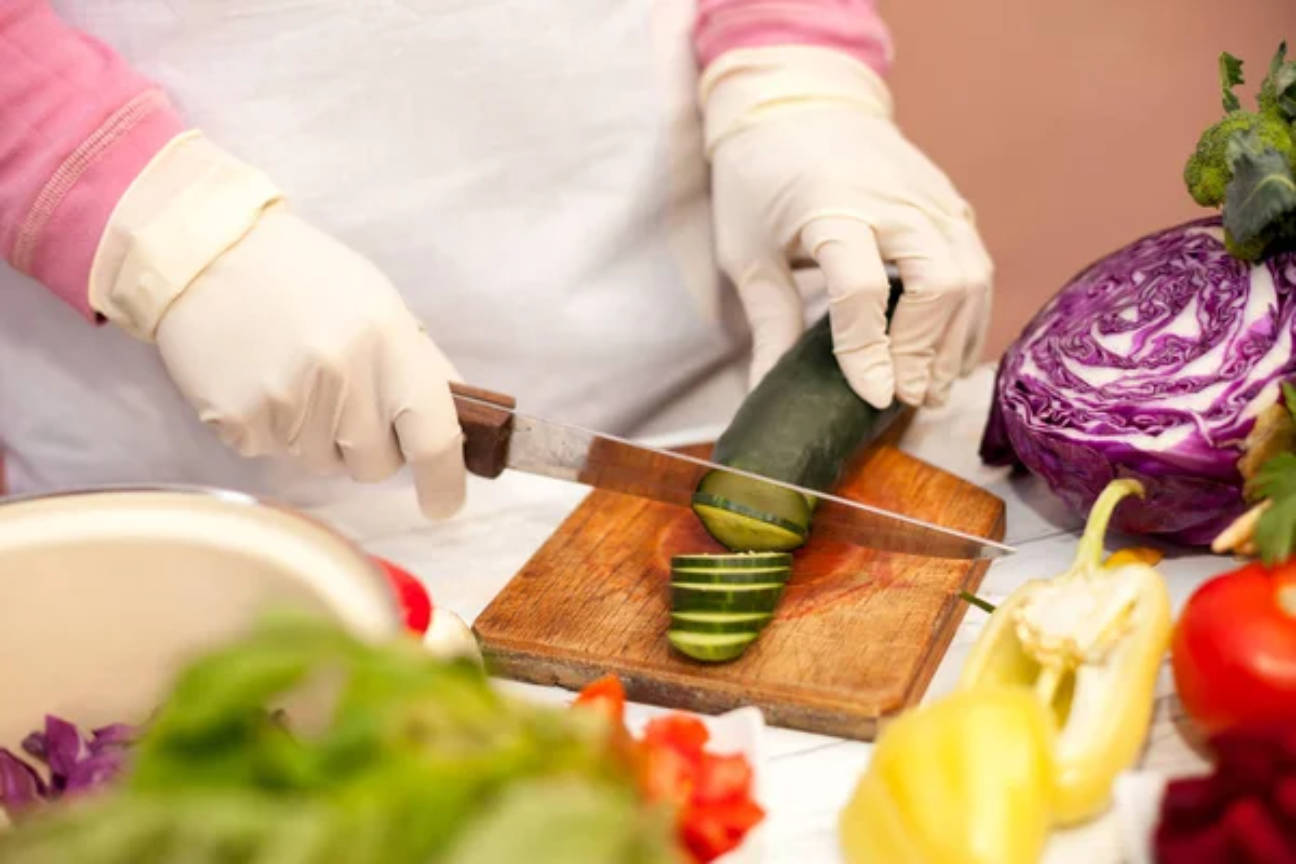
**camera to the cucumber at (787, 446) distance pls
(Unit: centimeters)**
Approx. 82.9 centimeters

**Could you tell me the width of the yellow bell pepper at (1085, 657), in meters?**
Approx. 0.060 meters

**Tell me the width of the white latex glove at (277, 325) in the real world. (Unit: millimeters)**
Approx. 87 millimeters

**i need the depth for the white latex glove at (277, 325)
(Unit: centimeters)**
Approx. 79.0 centimeters

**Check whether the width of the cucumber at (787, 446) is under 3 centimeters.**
No

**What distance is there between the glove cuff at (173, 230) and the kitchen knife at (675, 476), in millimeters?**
Approx. 217 millimeters

